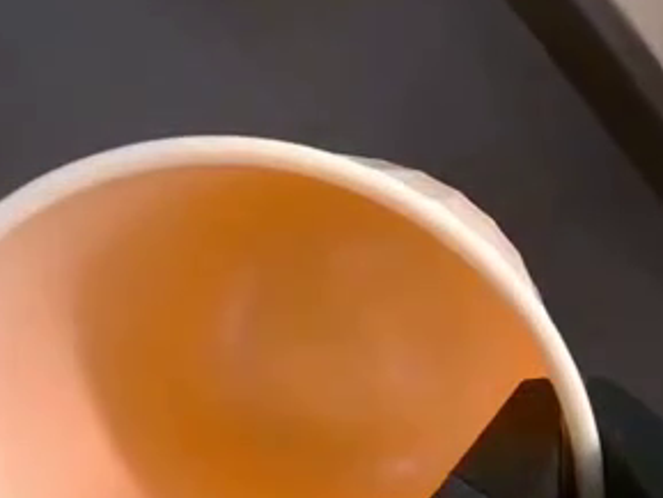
As seen in the photo, which lies farther from the camera: the spot at <40, 83> or the spot at <593, 40>?
(1) the spot at <40, 83>
(2) the spot at <593, 40>
(1)

As seen in the photo, which lies farther from the camera: the spot at <549, 51> or the spot at <168, 372>?
(1) the spot at <168, 372>
(2) the spot at <549, 51>
(2)

Which object has the greater depth, the spot at <26, 182> or the spot at <521, 10>?
(1) the spot at <26, 182>
(2) the spot at <521, 10>
(1)

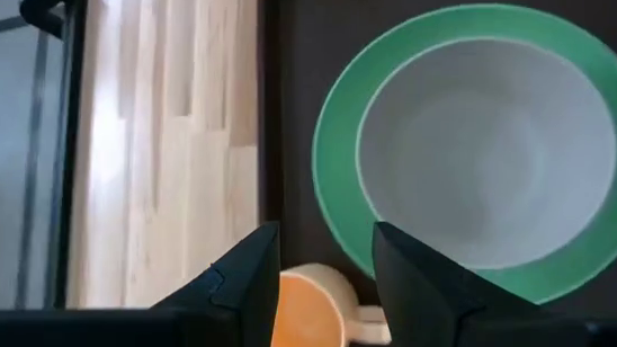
As seen in the photo, which lies farther from the camera: the spot at <170, 126> or the spot at <382, 73>?
(1) the spot at <170, 126>
(2) the spot at <382, 73>
(1)

As seen in the photo, which lies farther from the camera: the spot at <304, 59> or the spot at <461, 131>?
(1) the spot at <461, 131>
(2) the spot at <304, 59>
(2)

Which object has the greater depth, the spot at <194, 18> or the spot at <547, 279>?
(1) the spot at <194, 18>
(2) the spot at <547, 279>
(1)

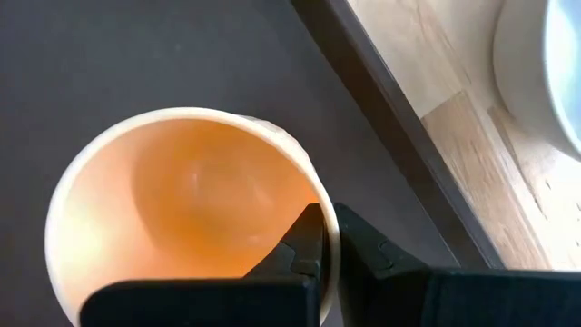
As seen in the photo, which lies farther from the camera: the spot at <250, 171> or the spot at <541, 236>?
(1) the spot at <541, 236>
(2) the spot at <250, 171>
(1)

As seen in the photo, which lies farther from the camera: the spot at <245, 175> or the spot at <300, 87>?
(1) the spot at <300, 87>
(2) the spot at <245, 175>
(1)

